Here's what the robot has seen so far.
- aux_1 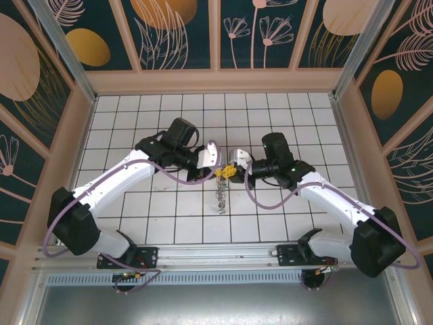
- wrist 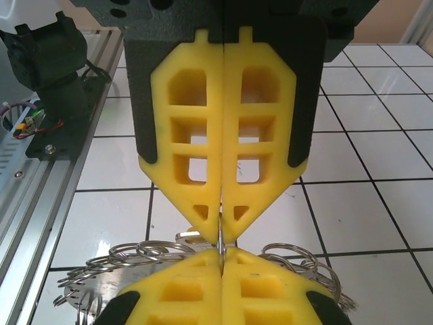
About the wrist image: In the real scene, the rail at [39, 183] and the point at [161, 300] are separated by 35.7 cm, point to point.
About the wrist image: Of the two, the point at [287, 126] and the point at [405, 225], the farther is the point at [405, 225].
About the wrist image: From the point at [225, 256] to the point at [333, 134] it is 39.8 cm.
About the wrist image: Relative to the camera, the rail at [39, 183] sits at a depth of 34.7 cm.
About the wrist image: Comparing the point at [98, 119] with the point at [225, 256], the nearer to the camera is the point at [225, 256].
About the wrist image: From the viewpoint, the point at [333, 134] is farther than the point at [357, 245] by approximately 12.1 cm.
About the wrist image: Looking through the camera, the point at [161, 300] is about 6.4 cm away.
